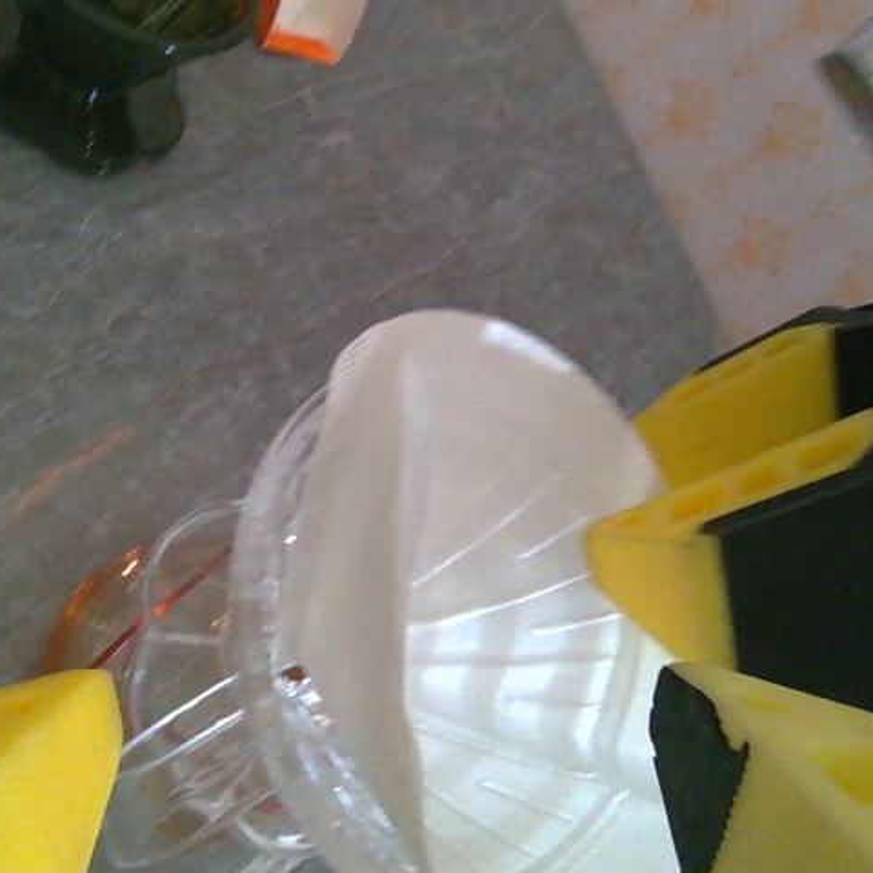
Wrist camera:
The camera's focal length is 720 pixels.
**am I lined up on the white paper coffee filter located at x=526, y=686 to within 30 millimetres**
nope

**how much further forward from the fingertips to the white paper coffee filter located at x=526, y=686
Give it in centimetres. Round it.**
5

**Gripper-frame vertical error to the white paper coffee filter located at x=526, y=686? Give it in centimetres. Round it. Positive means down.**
4

